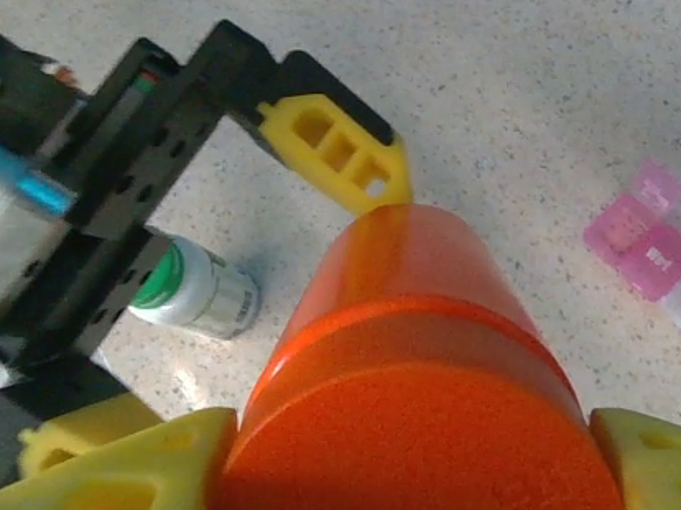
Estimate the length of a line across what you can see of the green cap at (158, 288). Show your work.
Actual size ≈ 3.1 cm
Opposite edges: (144, 308), (181, 258)
Size in the image = √((181 - 144)² + (308 - 258)²) = 62 px
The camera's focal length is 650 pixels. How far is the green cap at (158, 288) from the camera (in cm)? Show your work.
Distance = focal length × actual size / size in the image = 650 × 3.1 / 62 = 32.5 cm
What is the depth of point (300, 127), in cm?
18.7
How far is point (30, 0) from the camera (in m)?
0.555
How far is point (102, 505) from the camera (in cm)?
6.5
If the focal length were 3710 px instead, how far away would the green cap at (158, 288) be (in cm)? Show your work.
Distance = focal length × actual size / size in the image = 3710 × 3.1 / 62 = 185.5 cm
